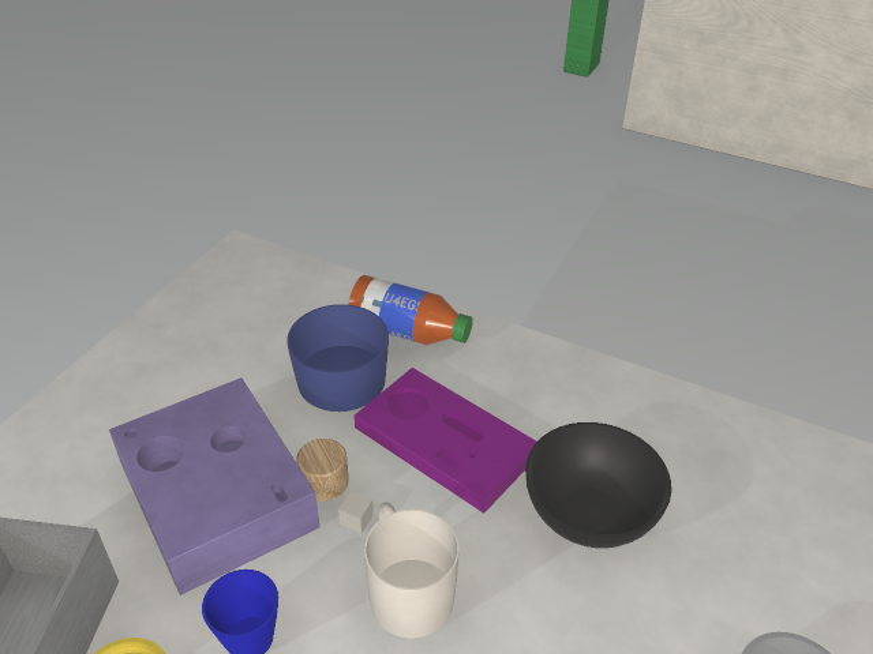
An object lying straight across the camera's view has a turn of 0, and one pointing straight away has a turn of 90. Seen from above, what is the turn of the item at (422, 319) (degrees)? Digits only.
22
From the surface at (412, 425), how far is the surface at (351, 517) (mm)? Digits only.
119
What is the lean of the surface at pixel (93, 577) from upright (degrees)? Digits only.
0
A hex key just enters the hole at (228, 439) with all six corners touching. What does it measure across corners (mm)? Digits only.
32
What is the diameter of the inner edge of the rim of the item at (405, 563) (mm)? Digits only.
71
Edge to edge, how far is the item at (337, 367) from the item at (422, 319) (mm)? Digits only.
19
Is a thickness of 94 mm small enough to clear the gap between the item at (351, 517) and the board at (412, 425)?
No
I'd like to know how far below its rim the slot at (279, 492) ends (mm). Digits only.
14
